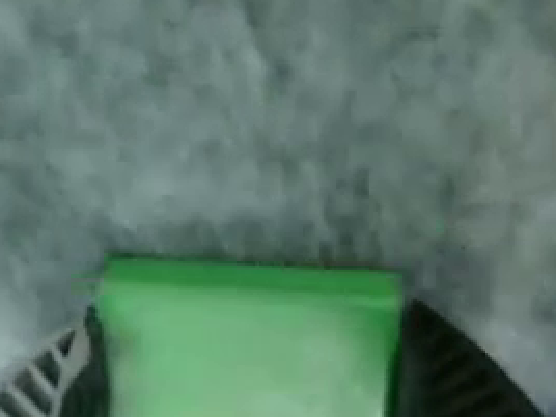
depth from camera for point (534, 32)
Use centimeters. Answer in JSON. Answer: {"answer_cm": 10.0}
How far away from the viewer does the green square at (241, 395) sit? Use centimeters. Answer in JSON. Answer: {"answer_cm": 11.0}
At what distance from the camera does point (229, 306) appear? Use centimeters. Answer in JSON. Answer: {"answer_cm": 10.5}
how far away is point (225, 229) from the camera in this shot
Use centimeters. Answer in JSON. Answer: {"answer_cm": 10.8}
In this picture, how far from the camera is point (519, 359)? Use centimeters. Answer in JSON. Answer: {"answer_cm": 12.1}
how far away is point (436, 376) from the camera in this shot
Use centimeters. Answer in JSON. Answer: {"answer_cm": 10.6}
